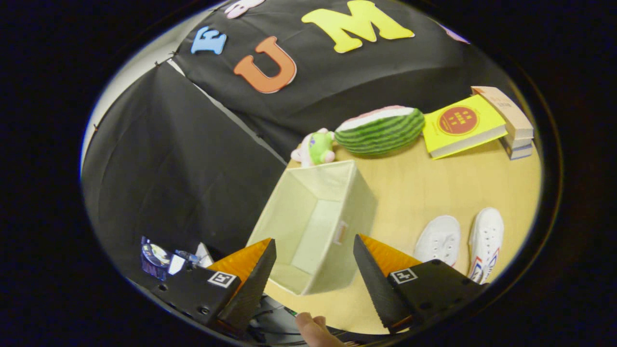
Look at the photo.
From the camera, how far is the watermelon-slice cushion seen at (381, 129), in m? 0.36 m
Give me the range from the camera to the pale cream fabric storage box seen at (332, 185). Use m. 0.36 m
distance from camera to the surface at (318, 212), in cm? 43 cm
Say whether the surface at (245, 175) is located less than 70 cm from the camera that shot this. no
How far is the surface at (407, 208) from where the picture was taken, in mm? 301 mm
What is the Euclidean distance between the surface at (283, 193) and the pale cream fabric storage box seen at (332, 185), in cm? 11 cm
